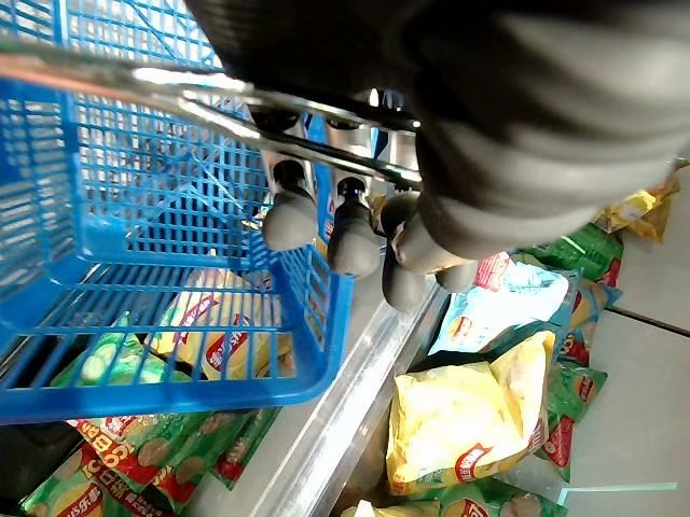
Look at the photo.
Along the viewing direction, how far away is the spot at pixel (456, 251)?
Roughly 8.0 centimetres.

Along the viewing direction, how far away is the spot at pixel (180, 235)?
Roughly 38.3 centimetres.

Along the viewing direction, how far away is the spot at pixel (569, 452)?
Roughly 46.7 centimetres.

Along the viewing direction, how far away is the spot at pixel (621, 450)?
Roughly 46.4 centimetres.

